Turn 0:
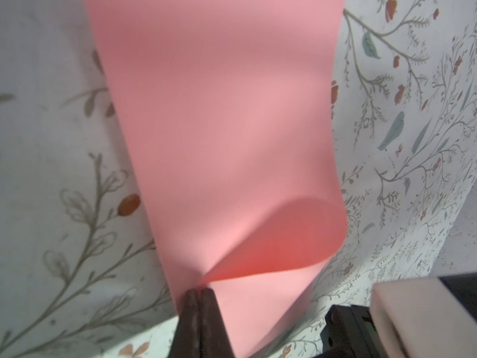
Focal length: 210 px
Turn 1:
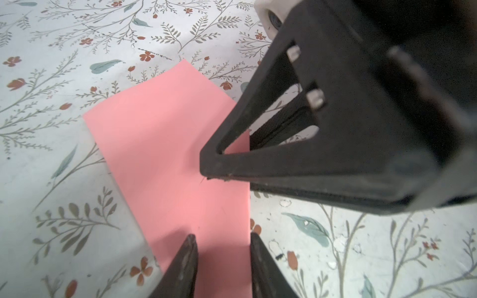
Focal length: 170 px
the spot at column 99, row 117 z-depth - 0.147 m.
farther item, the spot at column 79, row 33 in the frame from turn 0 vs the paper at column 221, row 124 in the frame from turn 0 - The paper at column 221, row 124 in the frame from turn 0.
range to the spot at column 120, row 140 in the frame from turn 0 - 0.056 m.
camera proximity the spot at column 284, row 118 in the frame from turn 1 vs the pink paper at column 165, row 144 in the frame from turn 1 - The spot at column 284, row 118 in the frame from turn 1.
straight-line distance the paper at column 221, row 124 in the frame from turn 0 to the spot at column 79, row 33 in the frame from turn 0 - 0.046 m.
